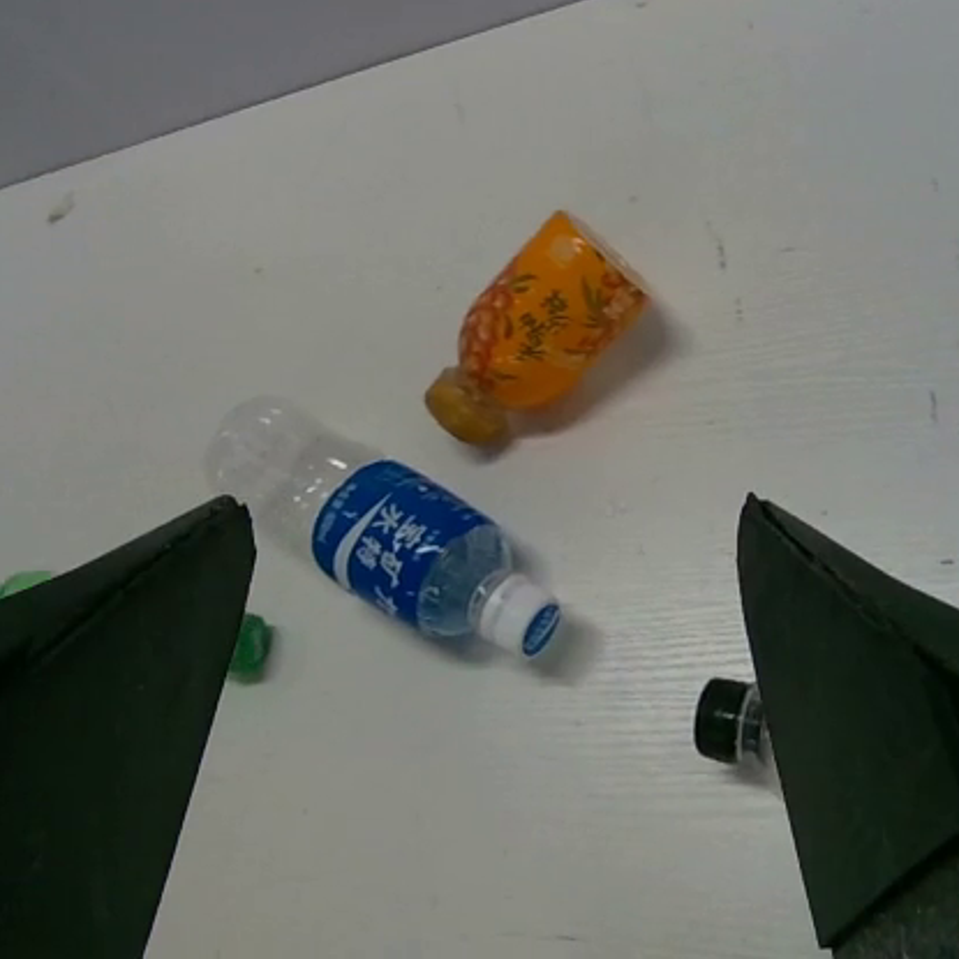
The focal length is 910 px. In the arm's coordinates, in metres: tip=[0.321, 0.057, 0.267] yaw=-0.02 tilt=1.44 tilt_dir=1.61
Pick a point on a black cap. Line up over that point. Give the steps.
Black cap: at (719, 710)
Where the gripper would land: (783, 769)
Offset right in the image ~ -0.014 m
Offset up in the image ~ 0.015 m
Image right, in the arm's axes = (cos(yaw), sin(yaw)) = (cos(-0.02), sin(-0.02)) = (1.000, -0.020)
Image up, in the arm's axes = (-sin(yaw), cos(yaw)) = (0.020, 1.000)
Move = offset right * image right + offset up * image up = -0.014 * (1.000, -0.020) + 0.015 * (0.020, 1.000) = (-0.014, 0.015) m
Target = tip + move = (0.321, 0.057) + (-0.014, 0.015) = (0.307, 0.072) m
Distance to move = sqrt((-0.014)**2 + 0.015**2) = 0.021 m
Lined up before the move (within 0.02 m)? 0.021 >= 0.02, so no
